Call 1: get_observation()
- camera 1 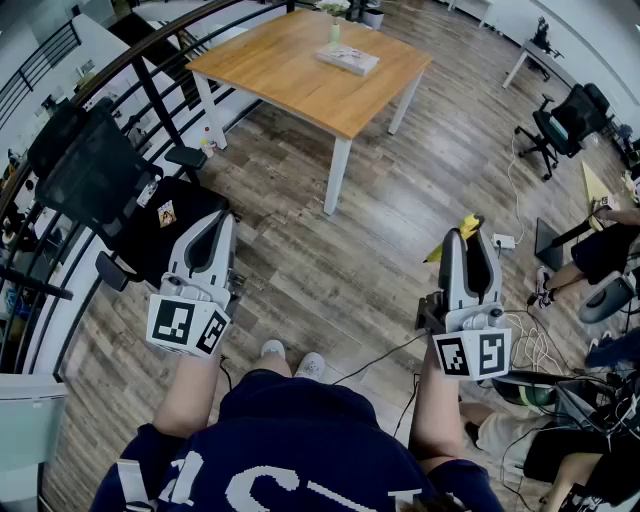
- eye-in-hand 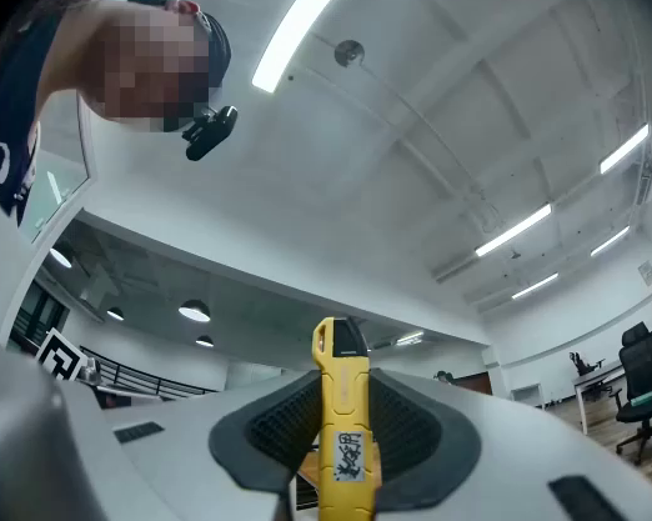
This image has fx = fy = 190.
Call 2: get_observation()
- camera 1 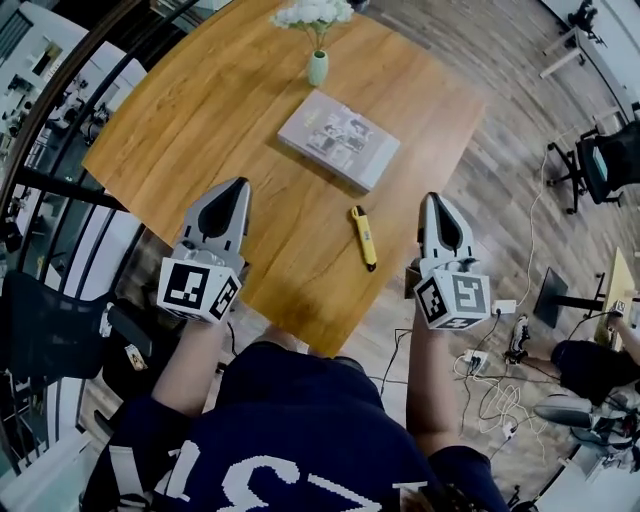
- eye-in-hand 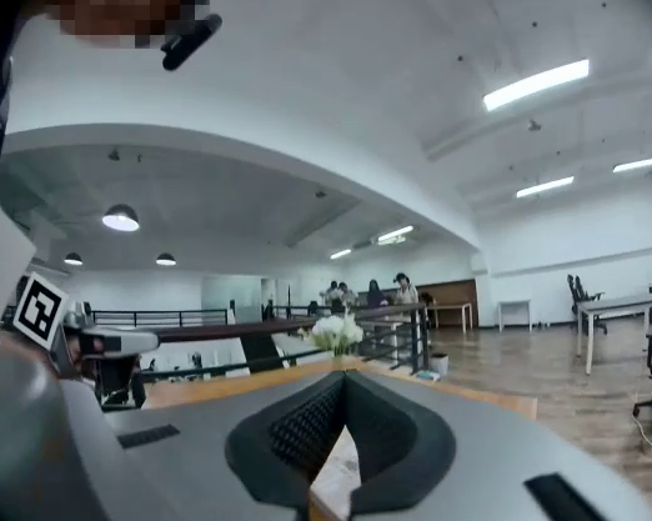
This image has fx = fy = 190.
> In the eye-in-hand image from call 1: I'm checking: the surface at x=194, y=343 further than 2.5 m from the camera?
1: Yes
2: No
1
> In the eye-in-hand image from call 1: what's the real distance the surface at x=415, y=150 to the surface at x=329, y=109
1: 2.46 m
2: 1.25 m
2
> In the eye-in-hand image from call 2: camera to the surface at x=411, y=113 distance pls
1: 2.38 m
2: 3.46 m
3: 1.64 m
1
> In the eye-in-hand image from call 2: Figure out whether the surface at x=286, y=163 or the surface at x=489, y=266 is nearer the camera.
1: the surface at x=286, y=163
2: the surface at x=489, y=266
1
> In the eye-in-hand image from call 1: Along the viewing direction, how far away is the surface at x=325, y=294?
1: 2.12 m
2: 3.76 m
1
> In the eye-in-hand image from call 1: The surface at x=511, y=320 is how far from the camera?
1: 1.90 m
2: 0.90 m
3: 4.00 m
3
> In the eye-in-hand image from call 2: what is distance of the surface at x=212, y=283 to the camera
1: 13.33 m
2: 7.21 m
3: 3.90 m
2
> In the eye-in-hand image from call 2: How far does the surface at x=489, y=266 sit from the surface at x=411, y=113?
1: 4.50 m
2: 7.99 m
1
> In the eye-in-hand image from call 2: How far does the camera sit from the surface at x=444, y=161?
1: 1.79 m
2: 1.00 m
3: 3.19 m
3
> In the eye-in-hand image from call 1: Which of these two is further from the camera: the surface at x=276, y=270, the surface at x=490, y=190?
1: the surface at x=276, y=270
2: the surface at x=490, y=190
2
